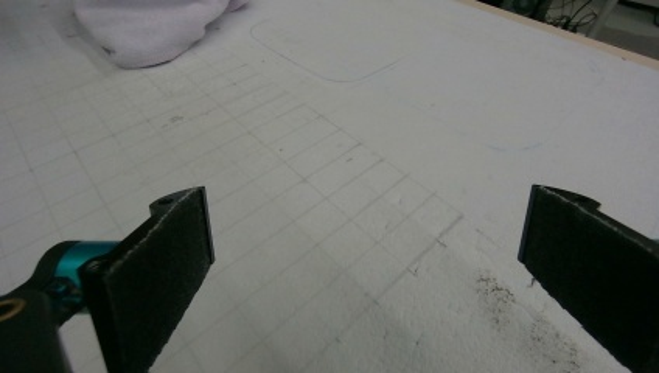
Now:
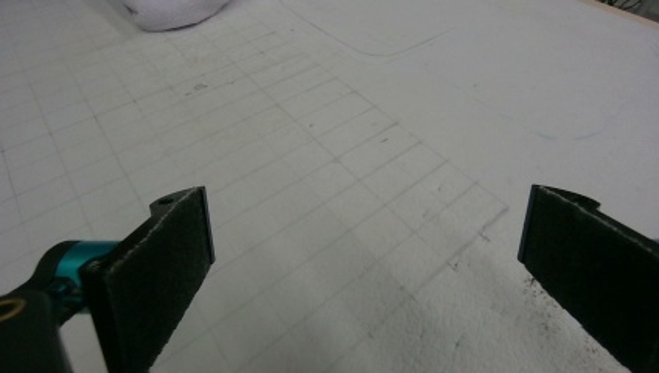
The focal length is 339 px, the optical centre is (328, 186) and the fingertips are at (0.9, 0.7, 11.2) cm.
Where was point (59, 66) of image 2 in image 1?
[39, 105]
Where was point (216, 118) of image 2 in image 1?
[192, 148]
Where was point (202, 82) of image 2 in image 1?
[178, 114]
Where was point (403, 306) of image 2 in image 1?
[367, 311]
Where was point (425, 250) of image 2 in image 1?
[387, 259]
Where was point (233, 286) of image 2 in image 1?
[210, 303]
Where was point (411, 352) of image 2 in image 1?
[375, 352]
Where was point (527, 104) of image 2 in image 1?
[479, 120]
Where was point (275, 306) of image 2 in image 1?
[249, 319]
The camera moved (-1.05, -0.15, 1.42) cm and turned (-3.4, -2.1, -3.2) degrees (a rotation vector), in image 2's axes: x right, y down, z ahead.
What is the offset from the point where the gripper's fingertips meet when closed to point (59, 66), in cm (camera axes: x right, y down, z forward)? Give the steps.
Same point in image 1: (39, 105)
Lens distortion: small
Without the rotation = (39, 105) rotated by (3.4, 2.1, 3.2) degrees = (61, 71)
Parallax in y = 71 - 66 = 5 px, too small to triangulate
Depth by eye ≈ 23.5 cm
Right of the camera ≈ -18.9 cm
Down from the camera ≈ -8.4 cm
From the fingertips = (right, down, depth) - fingertips = (-18.9, -8.4, 23.5) - (0.9, 0.7, 11.2) = (-19.8, -9.1, 12.3) cm
Would the fingertips close on that exact spot? no
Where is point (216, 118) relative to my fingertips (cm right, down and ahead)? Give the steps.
Same point in image 1: (192, 148)
Lens distortion: small
Without the rotation = (192, 148) rotated by (3.4, 2.1, 3.2) degrees = (208, 121)
Parallax in x = 208 - 216 = -8 px, too small to triangulate
Depth by eye ≈ 20.2 cm
Right of the camera = (x - centre x) * depth / focal length = (216 - 328) * 20.2 / 339 = -6.7 cm
Down from the camera = (y - centre y) * depth / focal length = (118 - 186) * 20.2 / 339 = -4.1 cm
From the fingertips = (right, down, depth) - fingertips = (-6.7, -4.1, 20.2) - (0.9, 0.7, 11.2) = (-7.6, -4.8, 9.0) cm
Would the fingertips close on that exact spot? no
